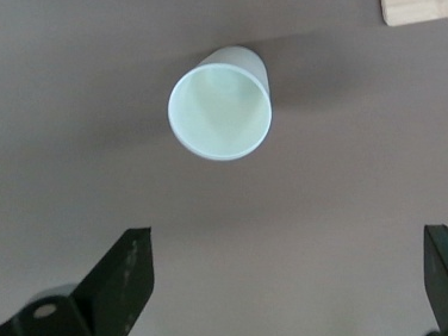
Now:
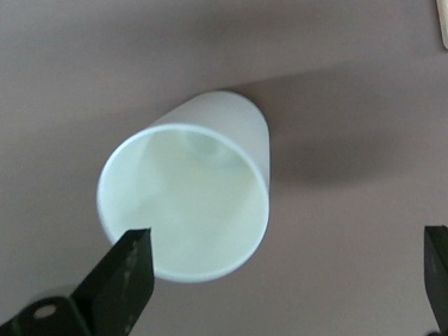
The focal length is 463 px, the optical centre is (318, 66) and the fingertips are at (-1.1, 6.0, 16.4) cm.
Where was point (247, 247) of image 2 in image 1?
[257, 138]
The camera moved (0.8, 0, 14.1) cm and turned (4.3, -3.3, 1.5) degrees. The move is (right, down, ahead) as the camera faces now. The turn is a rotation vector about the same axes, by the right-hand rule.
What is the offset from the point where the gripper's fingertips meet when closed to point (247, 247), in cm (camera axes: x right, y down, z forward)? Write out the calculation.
Same point in image 1: (257, 138)
Lens distortion: small
Corrected for the turn = (257, 138) rotated by (-4.3, 3.3, -1.5) degrees = (286, 175)
Shift in y = 175 - 247 = -72 px
Pixels from centre = 175 - 66 = 109 px
Depth = (focal length * move down - pixels from centre * move ahead) / shift = (463 * 0 - 109 * 14.1) / (-72) = (0 - 1536.9) / (-72) = -1536.9 / (-72) = 21.3 cm
Right of the camera = (x - centre x) * depth / focal length = (247 - 318) * 21.3 / 463 = -3.3 cm
Down from the camera = (y - centre y) * depth / focal length = (247 - 66) * 21.3 / 463 = 8.3 cm
Offset = (right, down, depth) - fingertips = (-3.3, 8.3, 21.3) - (-1.1, 6.0, 16.4) = (-2.2, 2.3, 4.9) cm
Would closing now pinch that exact spot? no
